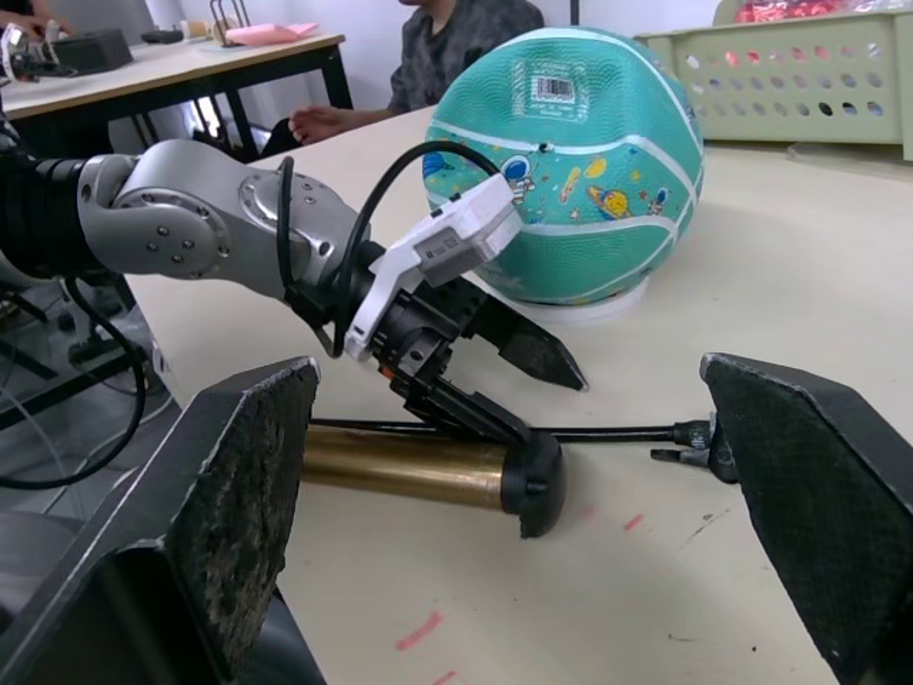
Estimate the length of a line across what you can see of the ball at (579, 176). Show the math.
Physical size: about 16.4 cm
Opposite edges: (525, 34), (624, 292)
Size in the image = sqrt((624 - 525)^2 + (292 - 34)^2) = 276 px
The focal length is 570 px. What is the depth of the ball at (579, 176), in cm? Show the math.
Distance from the camera = focal length * physical size / size in the image = 570 * 16.4 / 276 = 33.9 cm
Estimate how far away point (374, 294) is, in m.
0.264
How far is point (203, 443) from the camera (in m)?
0.065
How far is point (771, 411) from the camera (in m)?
0.082
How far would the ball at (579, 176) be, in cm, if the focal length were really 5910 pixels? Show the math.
Distance from the camera = focal length * physical size / size in the image = 5910 * 16.4 / 276 = 351.2 cm
